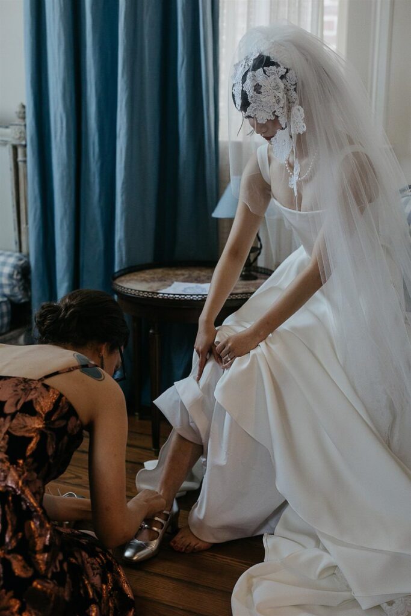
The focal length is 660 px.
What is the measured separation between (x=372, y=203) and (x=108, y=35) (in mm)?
1504

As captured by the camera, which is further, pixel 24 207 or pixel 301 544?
pixel 24 207

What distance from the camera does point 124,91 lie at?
2.62 m

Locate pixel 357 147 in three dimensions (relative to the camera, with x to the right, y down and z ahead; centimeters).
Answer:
(42, -44, 180)

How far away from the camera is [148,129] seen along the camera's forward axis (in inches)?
106

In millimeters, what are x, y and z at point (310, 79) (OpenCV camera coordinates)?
(284, -619, 1780)

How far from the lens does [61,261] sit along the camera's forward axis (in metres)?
2.88

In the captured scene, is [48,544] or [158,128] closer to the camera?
[48,544]

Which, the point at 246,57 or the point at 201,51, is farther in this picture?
the point at 201,51

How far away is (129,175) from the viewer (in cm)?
268

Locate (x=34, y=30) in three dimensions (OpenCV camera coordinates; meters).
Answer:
(-0.73, -1.18, 2.79)

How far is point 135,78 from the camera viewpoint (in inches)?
104

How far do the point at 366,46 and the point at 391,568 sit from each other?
6.22ft

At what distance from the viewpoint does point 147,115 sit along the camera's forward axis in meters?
2.68

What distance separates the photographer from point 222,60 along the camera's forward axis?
277 cm

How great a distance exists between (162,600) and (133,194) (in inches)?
63.2

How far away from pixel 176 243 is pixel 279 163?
90 cm

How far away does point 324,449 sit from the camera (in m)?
1.75

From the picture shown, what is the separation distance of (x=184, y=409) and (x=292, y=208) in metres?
0.69

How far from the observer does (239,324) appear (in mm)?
2018

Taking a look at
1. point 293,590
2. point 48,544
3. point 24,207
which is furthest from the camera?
point 24,207

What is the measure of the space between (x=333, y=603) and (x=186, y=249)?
1.62 meters

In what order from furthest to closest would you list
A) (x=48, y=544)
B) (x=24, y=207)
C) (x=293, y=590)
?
(x=24, y=207)
(x=293, y=590)
(x=48, y=544)
